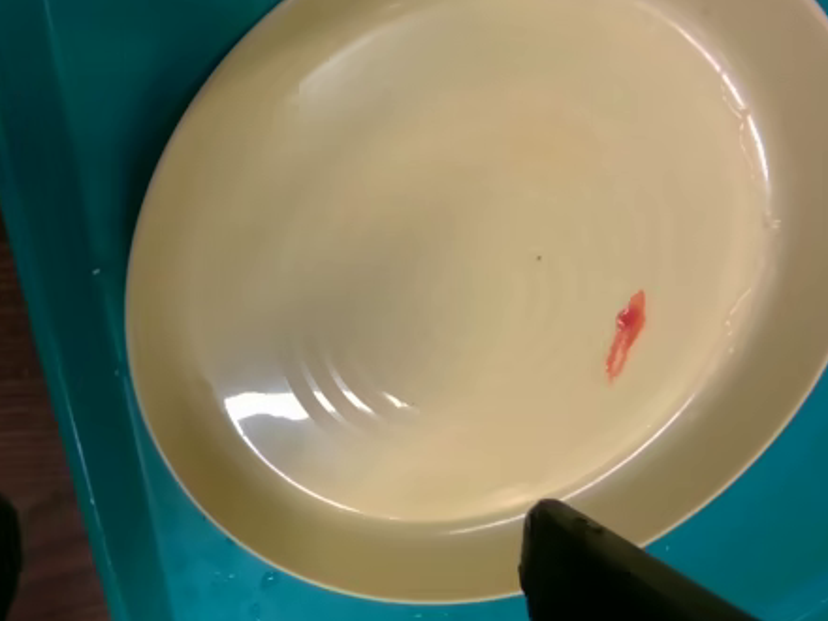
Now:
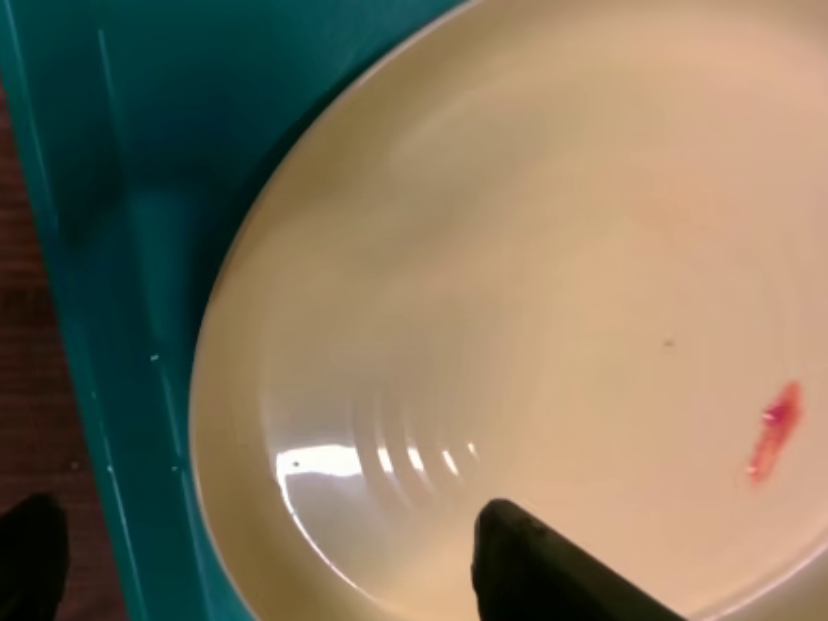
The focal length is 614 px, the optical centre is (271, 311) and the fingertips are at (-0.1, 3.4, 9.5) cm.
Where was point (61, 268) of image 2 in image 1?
[8, 186]
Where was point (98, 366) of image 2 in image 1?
[45, 276]
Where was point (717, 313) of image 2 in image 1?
[580, 233]
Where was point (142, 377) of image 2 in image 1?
[85, 289]
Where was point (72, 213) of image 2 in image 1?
[18, 135]
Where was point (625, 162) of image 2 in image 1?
[502, 100]
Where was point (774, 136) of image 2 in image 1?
[623, 78]
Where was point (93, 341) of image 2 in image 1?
[39, 253]
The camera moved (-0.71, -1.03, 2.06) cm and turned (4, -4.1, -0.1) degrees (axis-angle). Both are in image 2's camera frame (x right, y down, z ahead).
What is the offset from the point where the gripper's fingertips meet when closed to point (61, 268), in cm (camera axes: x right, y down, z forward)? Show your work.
Match in image 1: (8, 186)
Lens distortion: small
Without the rotation = (8, 186) rotated by (-4, 4.1, 0.1) degrees = (61, 232)
Parallax in y = 232 - 268 = -36 px
Pixels from centre = 232 - 311 = -79 px
Depth = (focal length * move down - pixels from centre * move ahead) / parallax = (614 * (-1.03) - (-79) * 2.06) / (-36) = (-632.42 - (-162.74)) / (-36) = -469.68 / (-36) = 13.0 cm
Right of the camera = (x - centre x) * depth / focal length = (61 - 271) * 13.0 / 614 = -4.4 cm
Down from the camera = (y - centre y) * depth / focal length = (268 - 311) * 13.0 / 614 = -0.9 cm
Offset = (right, down, depth) - fingertips = (-4.4, -0.9, 13.0) - (-0.1, 3.4, 9.5) = (-4.3, -4.3, 3.5) cm
Between the fingers? no
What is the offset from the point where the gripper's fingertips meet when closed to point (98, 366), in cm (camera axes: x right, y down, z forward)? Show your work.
Match in image 1: (45, 276)
Lens distortion: small
Without the rotation = (45, 276) rotated by (-4, 4.1, 0.1) degrees = (94, 319)
Parallax in y = 319 - 366 = -47 px
Pixels from centre = 319 - 311 = 8 px
Depth = (focal length * move down - pixels from centre * move ahead) / parallax = (614 * (-1.03) - 8 * 2.06) / (-47) = (-632.42 - 16.48) / (-47) = -648.9 / (-47) = 13.8 cm
Right of the camera = (x - centre x) * depth / focal length = (98 - 271) * 13.8 / 614 = -3.9 cm
Down from the camera = (y - centre y) * depth / focal length = (366 - 311) * 13.8 / 614 = 1.2 cm
Offset = (right, down, depth) - fingertips = (-3.9, 1.2, 13.8) - (-0.1, 3.4, 9.5) = (-3.8, -2.2, 4.3) cm
Between the fingers? no
